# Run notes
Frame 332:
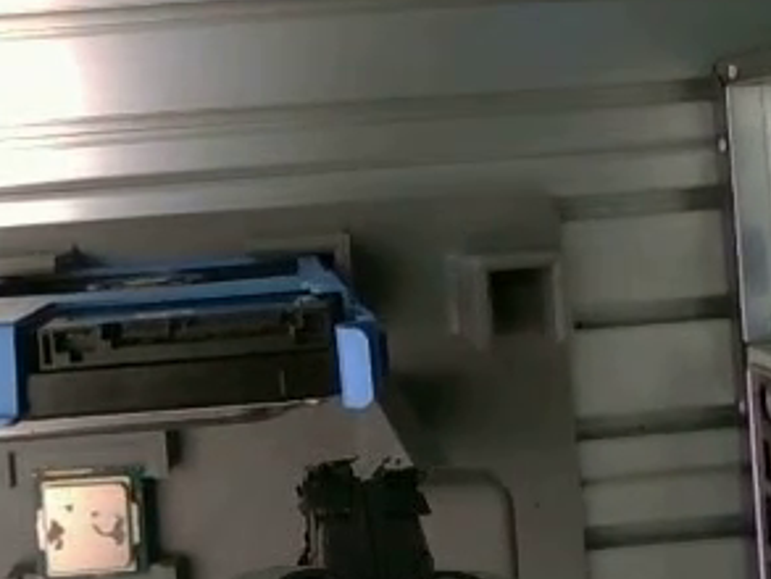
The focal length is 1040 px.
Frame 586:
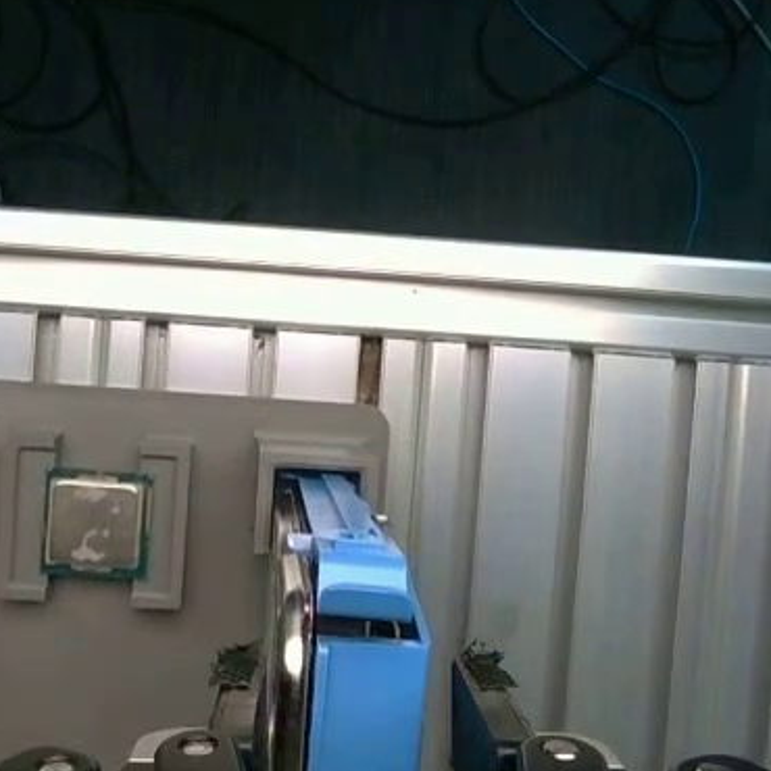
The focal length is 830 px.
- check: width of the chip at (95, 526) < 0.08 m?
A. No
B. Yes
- B
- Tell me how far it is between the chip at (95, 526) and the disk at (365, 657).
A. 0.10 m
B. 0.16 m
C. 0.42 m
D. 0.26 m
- B
